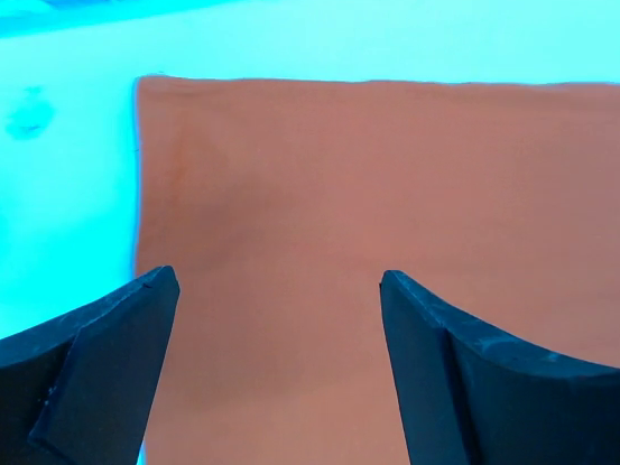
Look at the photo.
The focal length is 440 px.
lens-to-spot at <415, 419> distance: 110 millimeters.
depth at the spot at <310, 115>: 276 millimeters.
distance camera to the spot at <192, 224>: 269 millimeters.
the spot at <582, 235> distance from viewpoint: 286 millimeters.
